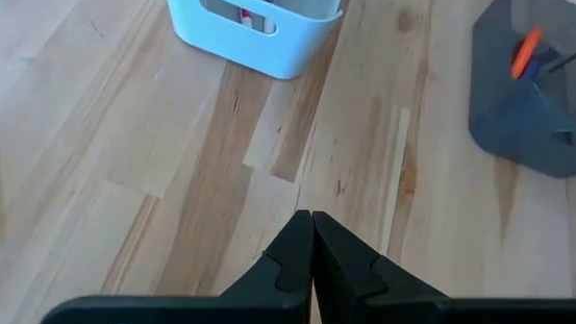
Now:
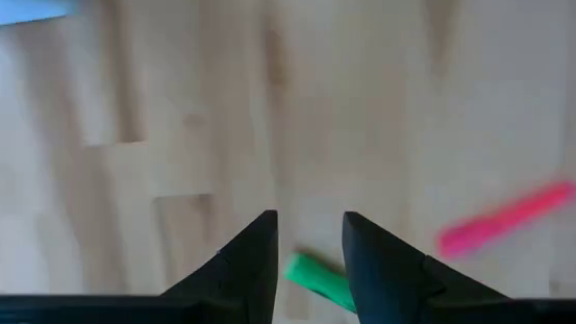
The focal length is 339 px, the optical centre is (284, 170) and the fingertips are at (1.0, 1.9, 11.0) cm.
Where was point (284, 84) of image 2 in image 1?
[413, 194]
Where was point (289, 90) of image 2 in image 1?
[415, 198]
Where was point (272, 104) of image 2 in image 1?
[401, 204]
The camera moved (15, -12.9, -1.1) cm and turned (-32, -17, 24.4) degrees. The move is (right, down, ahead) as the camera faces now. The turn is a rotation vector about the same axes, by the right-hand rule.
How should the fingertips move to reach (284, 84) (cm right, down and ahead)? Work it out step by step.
In image 1: (413, 194)
Lens distortion: small
With the camera's turn undone = (413, 194) rotated by (32, 17, -24.4) degrees = (537, -136)
Parallax in x = 537 - 284 = 253 px
Pixels from centre = 537 - 284 = 253 px
Depth = (focal length * move right - pixels from centre * move ahead) / parallax = (339 * 15 - 253 * (-1.1)) / 253 = (5085 - (-278.3)) / 253 = 5363.3 / 253 = 21.2 cm
Right of the camera = (x - centre x) * depth / focal length = (284 - 284) * 21.2 / 339 = 0.0 cm
Down from the camera = (y - centre y) * depth / focal length = (84 - 170) * 21.2 / 339 = -5.4 cm
Offset = (right, down, depth) - fingertips = (0.0, -5.4, 21.2) - (1.0, 1.9, 11.0) = (-1.0, -7.3, 10.2) cm
Would closing now pinch that exact spot? no
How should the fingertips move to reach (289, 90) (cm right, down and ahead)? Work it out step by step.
In image 1: (415, 198)
Lens distortion: small
With the camera's turn undone = (415, 198) rotated by (32, 17, -24.4) degrees = (542, -132)
Parallax in x = 542 - 289 = 253 px
Pixels from centre = 542 - 284 = 258 px
Depth = (focal length * move right - pixels from centre * move ahead) / parallax = (339 * 15 - 258 * (-1.1)) / 253 = (5085 - (-283.8)) / 253 = 5368.8 / 253 = 21.2 cm
Right of the camera = (x - centre x) * depth / focal length = (289 - 284) * 21.2 / 339 = 0.3 cm
Down from the camera = (y - centre y) * depth / focal length = (90 - 170) * 21.2 / 339 = -5.0 cm
Offset = (right, down, depth) - fingertips = (0.3, -5.0, 21.2) - (1.0, 1.9, 11.0) = (-0.7, -6.9, 10.2) cm
Would closing now pinch that exact spot? no
